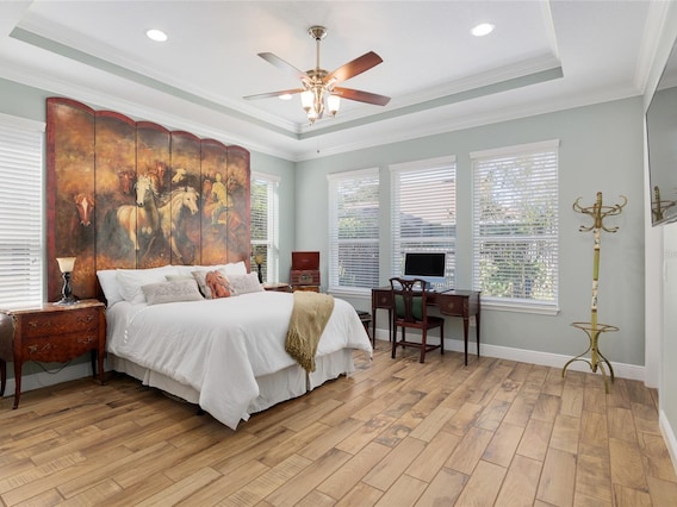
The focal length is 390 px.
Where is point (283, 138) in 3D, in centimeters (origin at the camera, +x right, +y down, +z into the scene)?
(-78, -162, 552)

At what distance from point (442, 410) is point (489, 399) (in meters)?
0.51

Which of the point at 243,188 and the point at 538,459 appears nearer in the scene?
the point at 538,459

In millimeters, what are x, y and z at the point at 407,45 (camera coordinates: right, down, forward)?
(598, -1825, 3483)

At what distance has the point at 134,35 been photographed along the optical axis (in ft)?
10.5

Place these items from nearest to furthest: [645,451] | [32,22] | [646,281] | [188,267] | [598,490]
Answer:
[598,490], [645,451], [32,22], [646,281], [188,267]

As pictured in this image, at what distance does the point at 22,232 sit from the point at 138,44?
1964mm

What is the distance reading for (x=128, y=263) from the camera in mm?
4152

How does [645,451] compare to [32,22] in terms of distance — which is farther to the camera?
[32,22]

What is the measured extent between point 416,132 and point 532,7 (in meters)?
2.25

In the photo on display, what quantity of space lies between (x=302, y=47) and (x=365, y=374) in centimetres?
314

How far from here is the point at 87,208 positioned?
3.85m

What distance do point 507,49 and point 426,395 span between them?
3142mm

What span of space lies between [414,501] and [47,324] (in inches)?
121

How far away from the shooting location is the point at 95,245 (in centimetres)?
391

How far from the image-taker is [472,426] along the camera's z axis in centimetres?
283

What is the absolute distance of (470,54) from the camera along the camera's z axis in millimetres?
3649

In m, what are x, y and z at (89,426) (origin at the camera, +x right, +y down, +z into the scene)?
(-1.76, 1.23, 2.74)

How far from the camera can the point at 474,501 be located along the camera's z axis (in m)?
2.00

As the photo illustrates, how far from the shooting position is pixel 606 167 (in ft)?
13.2

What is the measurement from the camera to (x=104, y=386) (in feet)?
11.7

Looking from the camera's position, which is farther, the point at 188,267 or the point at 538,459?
the point at 188,267

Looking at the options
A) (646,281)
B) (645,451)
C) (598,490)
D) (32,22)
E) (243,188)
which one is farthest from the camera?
(243,188)
